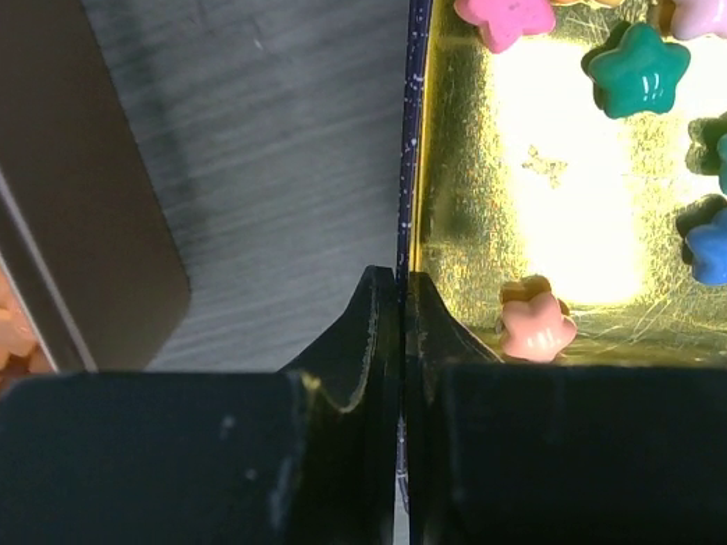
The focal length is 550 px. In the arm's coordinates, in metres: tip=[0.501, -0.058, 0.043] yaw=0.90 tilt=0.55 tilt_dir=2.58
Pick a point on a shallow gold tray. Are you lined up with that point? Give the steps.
Shallow gold tray: pixel (542, 186)
Spot straight below the gripper: (406, 242)
Error right in the image ~ 0.039 m
Error up in the image ~ 0.023 m
Image right, in the arm's axes = (cos(yaw), sin(yaw)) = (cos(0.90), sin(0.90)) = (0.622, 0.783)
Image up, in the arm's axes = (-sin(yaw), cos(yaw)) = (-0.783, 0.622)
Move = error right * image right + error up * image up = 0.039 * (0.622, 0.783) + 0.023 * (-0.783, 0.622) = (0.006, 0.045) m
Goal = tip + move = (0.501, -0.058) + (0.006, 0.045) = (0.507, -0.013) m
Distance to move = sqrt(0.006**2 + 0.045**2) = 0.045 m
Lined up (within 0.02 m)? 0.045 >= 0.02, so no
